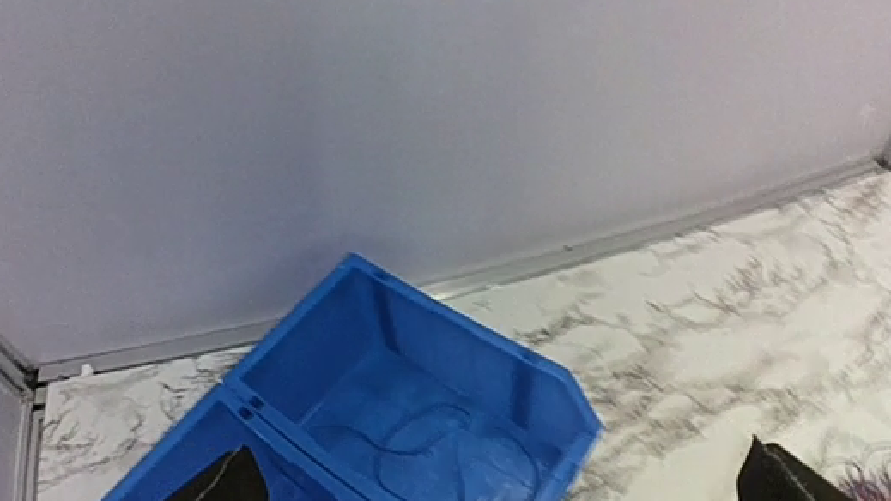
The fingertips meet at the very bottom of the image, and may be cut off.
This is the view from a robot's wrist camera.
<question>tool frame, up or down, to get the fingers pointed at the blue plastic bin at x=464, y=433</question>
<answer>Down.</answer>
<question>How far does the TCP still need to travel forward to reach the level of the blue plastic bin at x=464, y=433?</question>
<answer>268 mm.</answer>
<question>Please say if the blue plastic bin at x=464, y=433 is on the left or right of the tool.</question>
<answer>Left.</answer>
